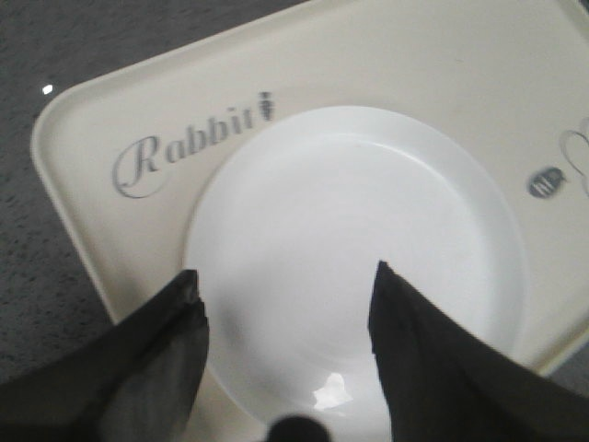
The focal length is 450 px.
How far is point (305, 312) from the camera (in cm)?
23.4
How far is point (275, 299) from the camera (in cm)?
23.3
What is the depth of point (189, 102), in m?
0.257
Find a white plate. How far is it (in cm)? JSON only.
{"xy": [340, 189], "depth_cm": 25.8}
